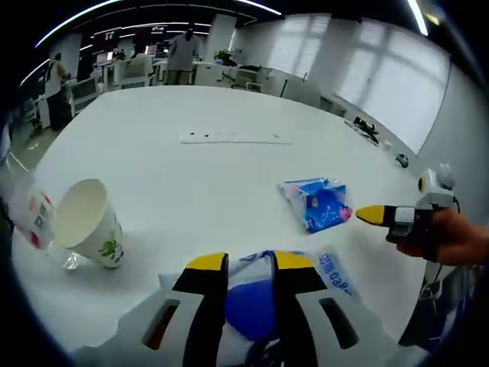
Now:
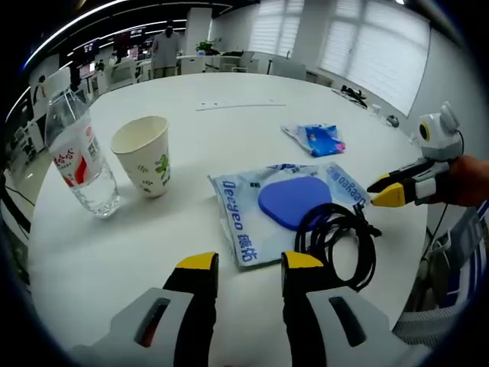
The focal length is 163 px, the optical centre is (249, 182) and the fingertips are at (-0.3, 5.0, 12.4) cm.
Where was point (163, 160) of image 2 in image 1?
[108, 246]
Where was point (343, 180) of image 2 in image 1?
[335, 276]
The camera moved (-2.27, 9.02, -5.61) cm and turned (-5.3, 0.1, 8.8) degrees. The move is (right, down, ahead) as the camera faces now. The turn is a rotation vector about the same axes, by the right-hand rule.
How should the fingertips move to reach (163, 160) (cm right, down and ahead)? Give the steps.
In image 1: (108, 246)
Lens distortion: too large to triangulate
Depth by eye ~ 15.7 cm
Right of the camera ~ -9.4 cm
Down from the camera ~ -2.4 cm
Offset = (right, down, depth) - fingertips = (-9.4, -2.4, 15.7) - (-0.3, 5.0, 12.4) = (-9.1, -7.4, 3.3) cm
Between the fingers? no
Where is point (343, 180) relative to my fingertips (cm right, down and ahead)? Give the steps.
In image 1: (335, 276)
Lens distortion: too large to triangulate
Depth by eye ~ 23.0 cm
Right of the camera ~ 15.0 cm
Down from the camera ~ -0.5 cm
Offset = (right, down, depth) - fingertips = (15.0, -0.5, 23.0) - (-0.3, 5.0, 12.4) = (15.3, -5.5, 10.6) cm
Between the fingers? no
